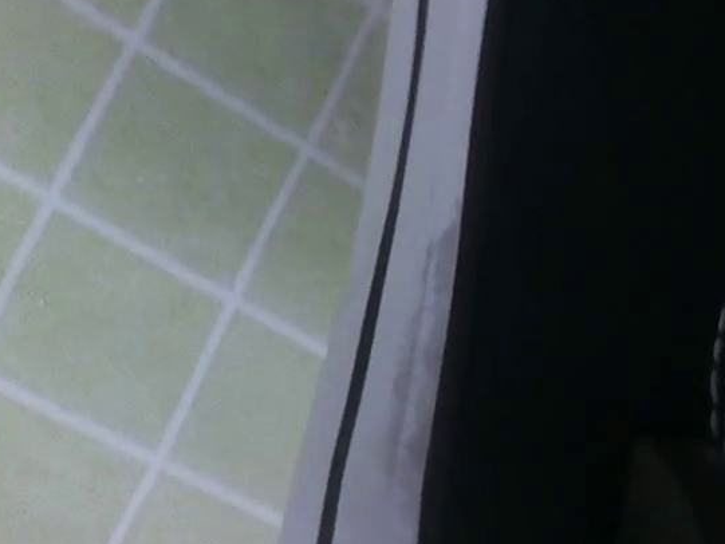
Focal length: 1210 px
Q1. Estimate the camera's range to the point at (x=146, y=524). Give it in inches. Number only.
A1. 10.4

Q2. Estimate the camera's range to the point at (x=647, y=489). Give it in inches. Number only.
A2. 4.4

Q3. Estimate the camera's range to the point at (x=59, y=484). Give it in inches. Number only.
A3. 10.0

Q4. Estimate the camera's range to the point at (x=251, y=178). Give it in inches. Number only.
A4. 10.8

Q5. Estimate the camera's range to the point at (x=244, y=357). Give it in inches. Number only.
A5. 10.8

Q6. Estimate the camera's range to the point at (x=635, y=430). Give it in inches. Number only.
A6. 4.8

